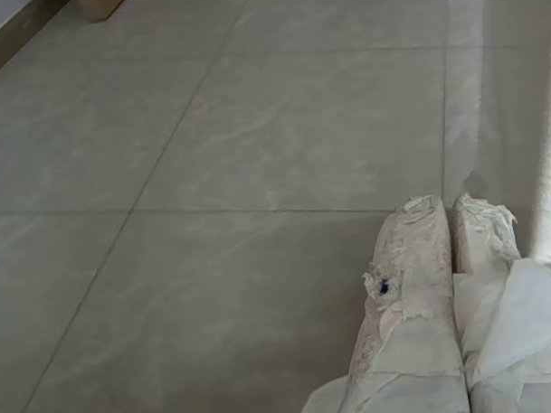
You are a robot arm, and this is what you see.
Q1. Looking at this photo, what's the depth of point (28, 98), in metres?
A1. Approximately 1.649m.

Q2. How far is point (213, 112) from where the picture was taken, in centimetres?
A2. Approximately 144.6cm.

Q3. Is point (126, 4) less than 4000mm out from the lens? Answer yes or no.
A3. Yes.

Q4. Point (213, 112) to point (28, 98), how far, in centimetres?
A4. Approximately 51.1cm.

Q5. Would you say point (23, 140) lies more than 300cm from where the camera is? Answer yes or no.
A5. No.

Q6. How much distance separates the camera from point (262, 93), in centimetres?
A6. Approximately 147.0cm.

